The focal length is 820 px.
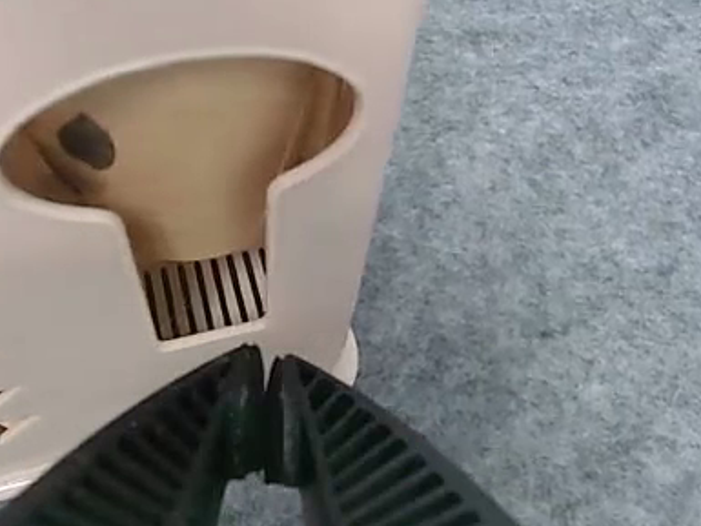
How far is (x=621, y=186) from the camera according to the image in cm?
25.5

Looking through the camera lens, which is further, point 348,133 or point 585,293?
point 585,293

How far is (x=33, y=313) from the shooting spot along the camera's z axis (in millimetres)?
142

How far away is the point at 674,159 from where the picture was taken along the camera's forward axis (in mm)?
261

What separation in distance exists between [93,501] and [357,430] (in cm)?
3.9

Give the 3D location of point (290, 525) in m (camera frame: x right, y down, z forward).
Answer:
(-0.014, 0.063, 0.201)

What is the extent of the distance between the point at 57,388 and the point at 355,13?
4.27 inches

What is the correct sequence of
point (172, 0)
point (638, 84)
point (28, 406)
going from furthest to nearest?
1. point (638, 84)
2. point (28, 406)
3. point (172, 0)

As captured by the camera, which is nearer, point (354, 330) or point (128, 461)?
point (128, 461)

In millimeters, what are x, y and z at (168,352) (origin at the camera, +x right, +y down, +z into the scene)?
(-38, 19, 171)

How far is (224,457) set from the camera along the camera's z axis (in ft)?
0.39

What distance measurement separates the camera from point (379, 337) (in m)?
0.23

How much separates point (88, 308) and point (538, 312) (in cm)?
13.2

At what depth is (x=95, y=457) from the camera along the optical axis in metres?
0.10

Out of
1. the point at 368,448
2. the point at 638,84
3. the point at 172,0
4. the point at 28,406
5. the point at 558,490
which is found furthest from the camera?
the point at 638,84

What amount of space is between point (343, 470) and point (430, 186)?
15.5cm

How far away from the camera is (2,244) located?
0.12 m

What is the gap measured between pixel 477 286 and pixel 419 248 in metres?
0.02

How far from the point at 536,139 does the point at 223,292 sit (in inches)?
5.32

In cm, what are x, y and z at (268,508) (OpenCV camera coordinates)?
(-2.0, 5.9, 20.2)

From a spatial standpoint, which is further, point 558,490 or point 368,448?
point 558,490

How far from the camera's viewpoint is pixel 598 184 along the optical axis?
0.26m

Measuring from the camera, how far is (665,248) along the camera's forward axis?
24.5 centimetres
